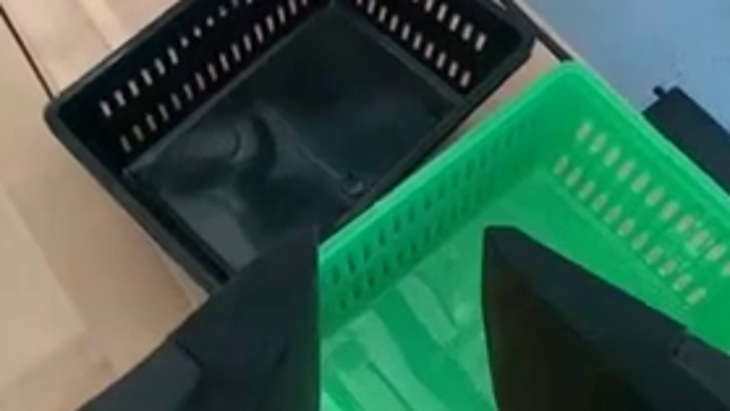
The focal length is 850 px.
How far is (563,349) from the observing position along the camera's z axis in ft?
0.27

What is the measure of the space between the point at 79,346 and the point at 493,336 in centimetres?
30.7

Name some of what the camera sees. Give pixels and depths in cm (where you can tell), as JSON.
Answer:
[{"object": "green basket", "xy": [569, 247]}, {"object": "black basket", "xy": [278, 106], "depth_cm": 37.7}]

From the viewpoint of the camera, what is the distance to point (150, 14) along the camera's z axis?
0.45 m

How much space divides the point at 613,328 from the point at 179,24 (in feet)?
0.94

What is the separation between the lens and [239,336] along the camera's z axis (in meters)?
0.07

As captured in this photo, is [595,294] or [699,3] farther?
[699,3]

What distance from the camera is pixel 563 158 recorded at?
0.35m

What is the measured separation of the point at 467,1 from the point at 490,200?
0.271 feet

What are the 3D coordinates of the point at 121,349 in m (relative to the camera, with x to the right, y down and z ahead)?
(-0.107, 0.063, 0.375)

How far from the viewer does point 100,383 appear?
0.37 meters

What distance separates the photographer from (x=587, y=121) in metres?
0.33

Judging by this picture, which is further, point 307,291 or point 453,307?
point 453,307

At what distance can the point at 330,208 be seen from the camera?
0.36m

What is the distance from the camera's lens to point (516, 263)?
3.81 inches

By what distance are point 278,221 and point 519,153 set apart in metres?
0.10

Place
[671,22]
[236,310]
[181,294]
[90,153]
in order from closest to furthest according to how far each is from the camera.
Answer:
[236,310] → [90,153] → [181,294] → [671,22]

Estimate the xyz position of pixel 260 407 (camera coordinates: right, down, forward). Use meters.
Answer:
(-0.008, 0.015, 0.064)
